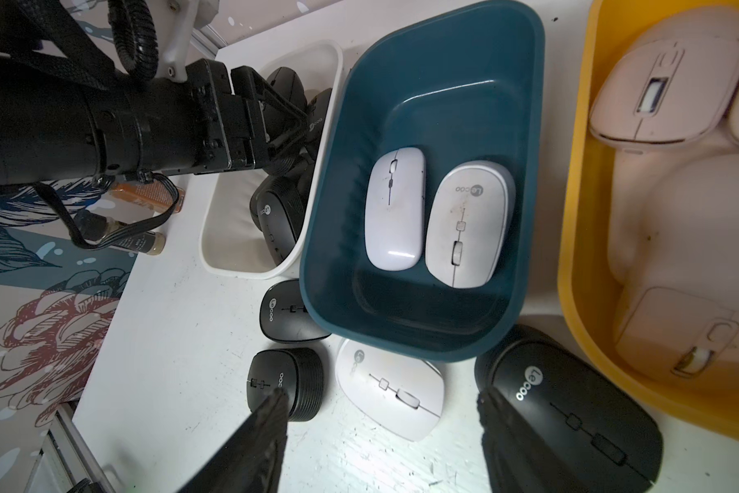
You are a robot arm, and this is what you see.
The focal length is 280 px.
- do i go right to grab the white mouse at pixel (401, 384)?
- Yes.
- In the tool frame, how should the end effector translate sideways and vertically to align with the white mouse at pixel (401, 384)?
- Right 0.5 in; down 3.5 in.
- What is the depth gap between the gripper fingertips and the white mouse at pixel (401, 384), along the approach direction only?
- 3.0 in.
